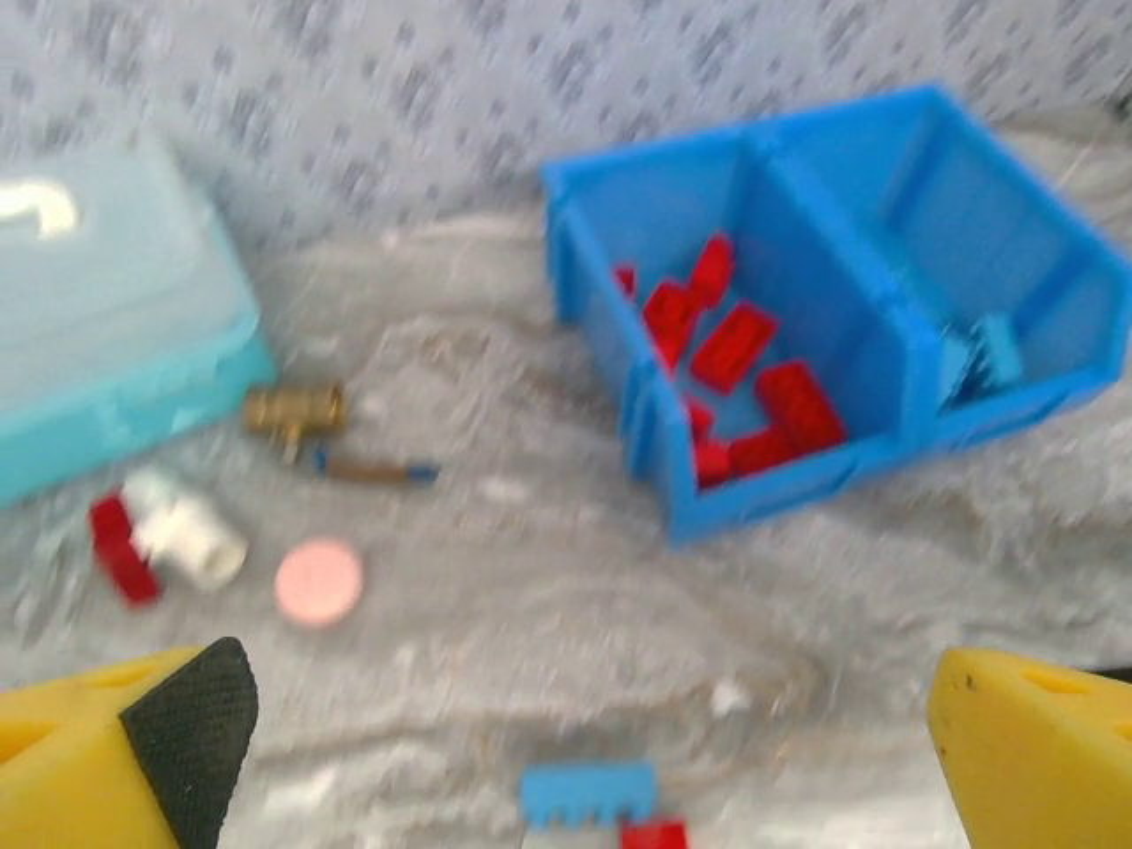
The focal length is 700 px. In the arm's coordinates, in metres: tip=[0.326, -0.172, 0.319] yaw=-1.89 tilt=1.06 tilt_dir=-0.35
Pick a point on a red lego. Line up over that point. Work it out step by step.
Red lego: pixel (733, 349)
Spot straight below the gripper: (562, 846)
Gap right in the image ~ 0.114 m
Gap up in the image ~ 0.290 m
Image right, in the arm's axes = (cos(yaw), sin(yaw)) = (cos(-1.89), sin(-1.89)) = (-0.314, -0.949)
Image up, in the arm's axes = (-sin(yaw), cos(yaw)) = (0.949, -0.314)
Move = gap right * image right + gap up * image up = 0.114 * (-0.314, -0.949) + 0.290 * (0.949, -0.314) = (0.239, -0.199) m
Target = tip + move = (0.326, -0.172) + (0.239, -0.199) = (0.565, -0.371) m
Distance to move = sqrt(0.239**2 + (-0.199)**2) = 0.311 m
Lined up already (within 0.02 m)? 0.311 >= 0.02, so no
